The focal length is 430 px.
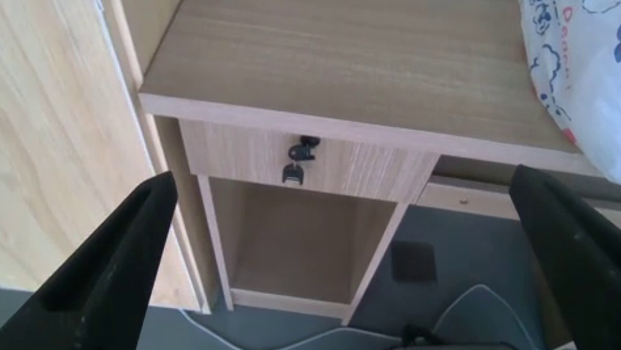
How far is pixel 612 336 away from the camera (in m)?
0.087

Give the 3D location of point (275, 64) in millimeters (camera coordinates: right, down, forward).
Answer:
(-40, -118, 473)

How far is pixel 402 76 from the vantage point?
19.03 inches

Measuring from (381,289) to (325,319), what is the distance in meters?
0.163

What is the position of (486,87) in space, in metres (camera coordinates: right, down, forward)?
(0.192, -0.096, 0.487)

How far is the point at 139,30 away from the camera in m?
0.421

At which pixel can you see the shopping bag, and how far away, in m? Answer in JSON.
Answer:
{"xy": [609, 64], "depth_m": 0.373}

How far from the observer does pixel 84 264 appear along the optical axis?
0.091 meters

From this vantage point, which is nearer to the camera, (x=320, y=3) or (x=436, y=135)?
(x=436, y=135)

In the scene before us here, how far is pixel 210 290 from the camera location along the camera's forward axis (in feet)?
2.998

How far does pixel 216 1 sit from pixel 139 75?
15.7 cm

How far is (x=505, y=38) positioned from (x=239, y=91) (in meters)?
0.338

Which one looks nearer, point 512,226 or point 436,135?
point 436,135

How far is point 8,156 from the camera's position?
1.795ft

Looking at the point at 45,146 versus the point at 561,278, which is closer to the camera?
the point at 561,278

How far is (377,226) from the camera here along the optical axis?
2.358ft

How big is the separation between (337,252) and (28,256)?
2.063ft

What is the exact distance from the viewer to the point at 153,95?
433 millimetres
